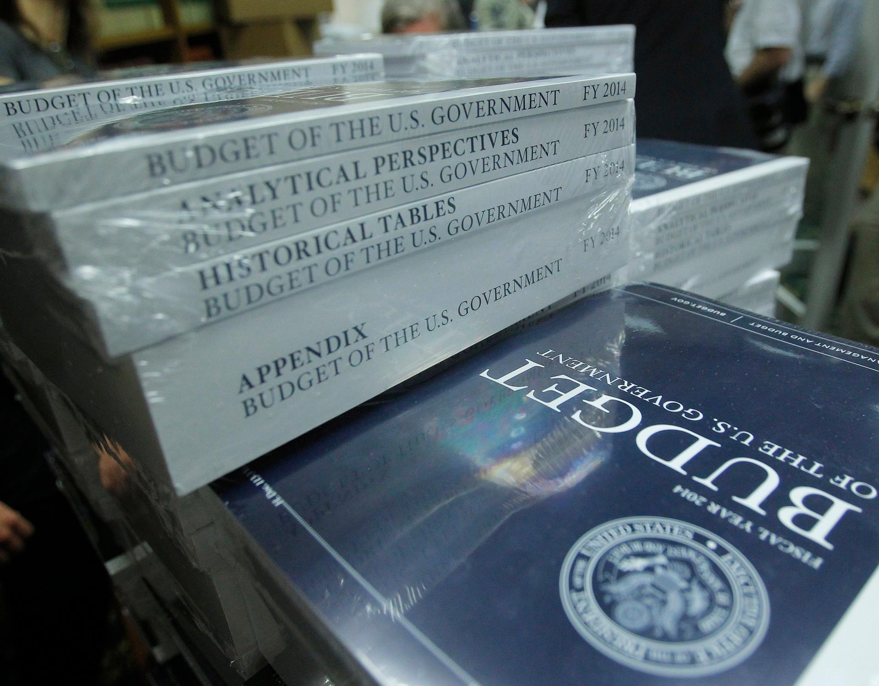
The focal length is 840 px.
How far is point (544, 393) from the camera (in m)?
0.36
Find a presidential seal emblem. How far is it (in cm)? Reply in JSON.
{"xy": [664, 597], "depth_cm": 26.8}
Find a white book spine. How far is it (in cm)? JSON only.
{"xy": [281, 135], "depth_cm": 29.0}
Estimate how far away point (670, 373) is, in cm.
36.5
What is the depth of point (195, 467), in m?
0.30
